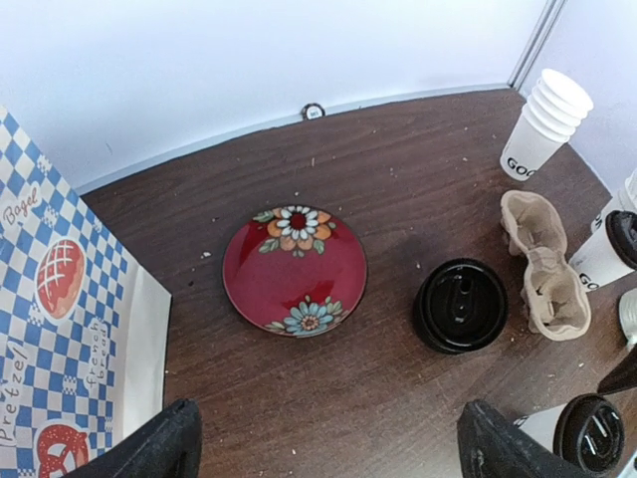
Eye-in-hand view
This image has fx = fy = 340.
Check which is nearer my gripper tips — the cup at <607, 258> or the lid at <589, 428>. Closest is the lid.
Tell me the gap between the fingertips and the red floral plate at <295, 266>. Round it. 28 cm from the fingertips.
